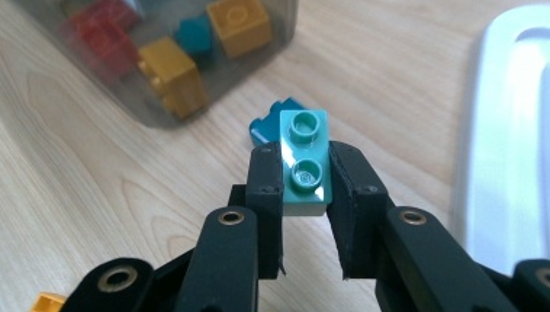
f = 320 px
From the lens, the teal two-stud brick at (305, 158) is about 9 cm away.
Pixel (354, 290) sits 14 cm from the camera.
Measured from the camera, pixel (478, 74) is 18 cm away.
